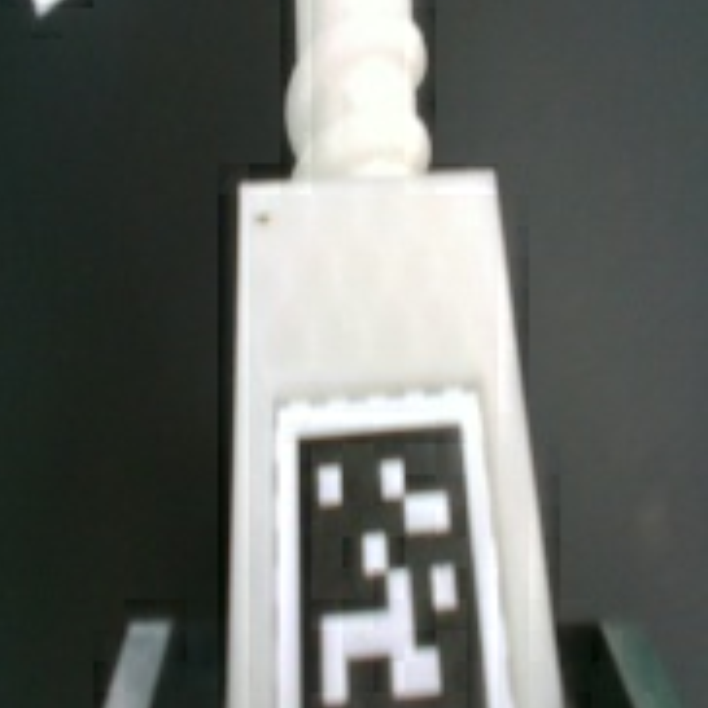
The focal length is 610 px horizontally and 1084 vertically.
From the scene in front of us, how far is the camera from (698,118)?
193 mm

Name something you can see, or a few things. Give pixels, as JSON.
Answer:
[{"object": "tagged leg", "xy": [367, 344]}]

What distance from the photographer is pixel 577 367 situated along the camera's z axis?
17.0 centimetres

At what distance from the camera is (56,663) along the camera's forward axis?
14.7cm

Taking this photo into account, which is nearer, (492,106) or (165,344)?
(165,344)

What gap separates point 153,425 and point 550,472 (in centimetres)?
10.5

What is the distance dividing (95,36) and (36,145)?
0.03 m

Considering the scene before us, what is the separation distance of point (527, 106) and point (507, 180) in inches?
0.68

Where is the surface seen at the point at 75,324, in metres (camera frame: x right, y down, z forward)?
(-0.076, -0.005, 0.169)

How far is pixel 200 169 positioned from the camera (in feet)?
0.60

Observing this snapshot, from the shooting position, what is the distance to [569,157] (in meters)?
0.19

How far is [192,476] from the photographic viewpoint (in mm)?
159

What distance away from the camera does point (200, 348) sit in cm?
16.8

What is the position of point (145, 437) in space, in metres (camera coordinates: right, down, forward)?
(-0.055, 0.012, 0.161)

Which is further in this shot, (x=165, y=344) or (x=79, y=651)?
(x=165, y=344)

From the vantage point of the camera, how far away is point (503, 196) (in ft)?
0.60

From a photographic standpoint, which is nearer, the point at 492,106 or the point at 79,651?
the point at 79,651
